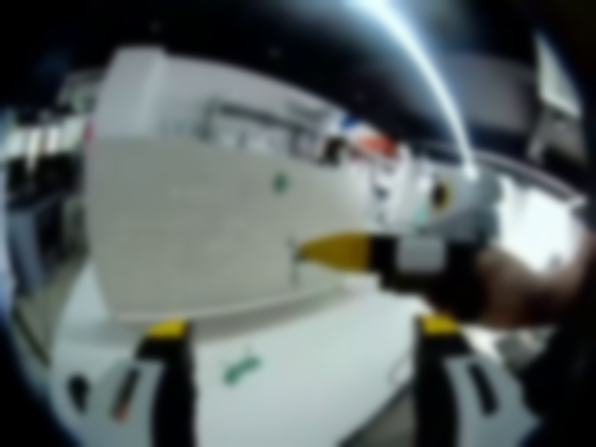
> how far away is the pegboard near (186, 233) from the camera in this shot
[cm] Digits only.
31.9
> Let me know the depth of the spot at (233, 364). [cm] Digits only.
28.8
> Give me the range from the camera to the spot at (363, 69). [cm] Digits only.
202.1
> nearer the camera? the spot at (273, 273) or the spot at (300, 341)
spot at (300, 341)
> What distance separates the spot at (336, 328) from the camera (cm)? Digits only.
45.0
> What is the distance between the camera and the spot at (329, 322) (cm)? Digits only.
46.7
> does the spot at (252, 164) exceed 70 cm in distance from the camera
No.
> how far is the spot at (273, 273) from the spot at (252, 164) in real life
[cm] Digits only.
26.1
